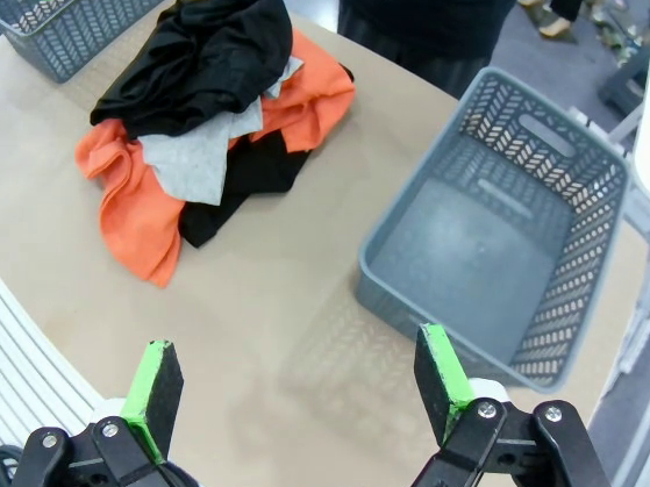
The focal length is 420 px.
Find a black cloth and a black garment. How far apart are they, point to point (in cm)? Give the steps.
Black cloth: pixel (263, 166), depth ≈ 48.6 cm
Black garment: pixel (219, 47), depth ≈ 40.8 cm
Gap in the image plane ≈ 12.5 cm
Depth gap = 48.6 - 40.8 = 7.8 cm
Total distance = sqrt(gap in the image plane^2 + depth gap^2) = sqrt(12.5^2 + 7.8^2) = 14.7 cm
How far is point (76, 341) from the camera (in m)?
0.431
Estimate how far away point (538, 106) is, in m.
0.438
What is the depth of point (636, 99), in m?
1.686
